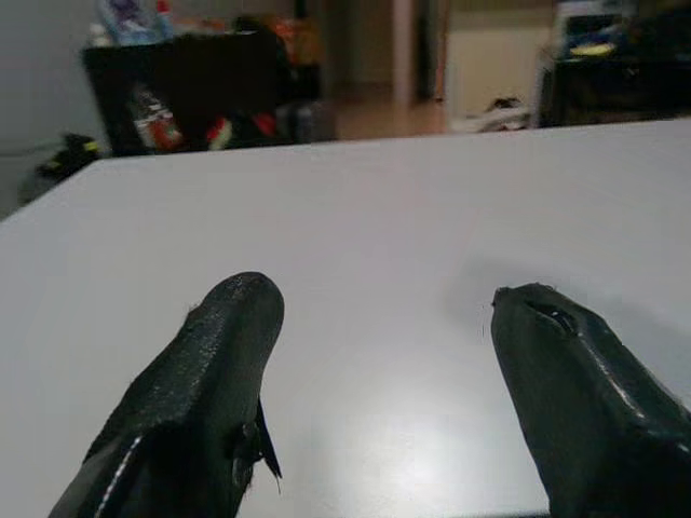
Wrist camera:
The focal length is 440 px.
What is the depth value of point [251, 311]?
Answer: 8.6 cm
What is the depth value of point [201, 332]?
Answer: 7.3 cm
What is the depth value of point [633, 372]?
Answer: 6.5 cm
